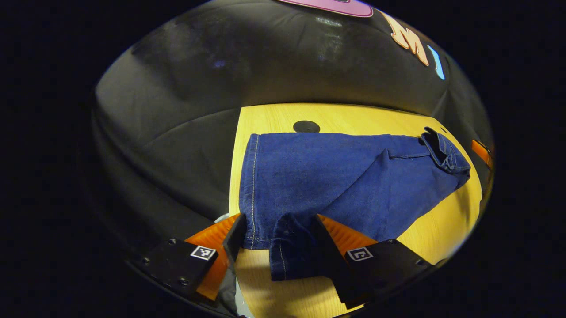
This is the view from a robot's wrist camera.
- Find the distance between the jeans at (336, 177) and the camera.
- 18.3 centimetres.
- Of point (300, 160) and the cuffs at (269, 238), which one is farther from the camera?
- Point (300, 160).
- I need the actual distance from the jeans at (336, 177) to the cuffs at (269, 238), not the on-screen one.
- 12.3 centimetres.
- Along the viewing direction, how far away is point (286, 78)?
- 28.6 centimetres.
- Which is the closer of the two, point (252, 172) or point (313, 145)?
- Point (252, 172).
